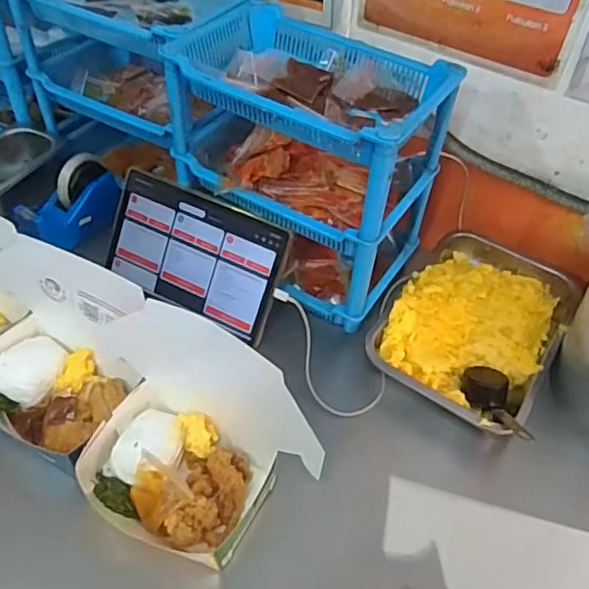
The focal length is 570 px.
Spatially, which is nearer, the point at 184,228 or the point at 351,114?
the point at 351,114

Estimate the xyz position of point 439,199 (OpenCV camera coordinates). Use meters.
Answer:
(0.236, -0.155, 0.918)

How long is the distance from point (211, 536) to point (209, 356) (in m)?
0.187

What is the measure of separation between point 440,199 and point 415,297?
23.6cm

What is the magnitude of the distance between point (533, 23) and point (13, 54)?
745 millimetres

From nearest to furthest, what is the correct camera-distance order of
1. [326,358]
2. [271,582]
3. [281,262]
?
1. [271,582]
2. [281,262]
3. [326,358]

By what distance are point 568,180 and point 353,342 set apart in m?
0.375

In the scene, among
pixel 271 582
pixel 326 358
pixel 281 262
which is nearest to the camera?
pixel 271 582

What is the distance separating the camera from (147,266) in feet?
2.631

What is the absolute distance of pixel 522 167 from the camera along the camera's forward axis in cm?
80.6

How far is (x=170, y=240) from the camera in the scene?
0.781m

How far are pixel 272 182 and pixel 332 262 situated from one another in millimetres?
188

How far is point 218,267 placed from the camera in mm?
761

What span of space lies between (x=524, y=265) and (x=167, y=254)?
0.528 m

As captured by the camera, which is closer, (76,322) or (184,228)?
(76,322)

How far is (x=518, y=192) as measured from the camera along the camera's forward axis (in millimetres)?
842

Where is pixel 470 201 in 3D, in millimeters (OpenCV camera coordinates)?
(279, -149, 894)

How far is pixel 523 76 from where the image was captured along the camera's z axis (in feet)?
2.367

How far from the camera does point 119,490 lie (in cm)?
62.7

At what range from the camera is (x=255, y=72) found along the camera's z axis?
0.693m

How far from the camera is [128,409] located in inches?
25.42

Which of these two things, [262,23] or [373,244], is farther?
[262,23]

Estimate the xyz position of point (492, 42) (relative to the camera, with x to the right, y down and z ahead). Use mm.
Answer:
(255, -324, 712)
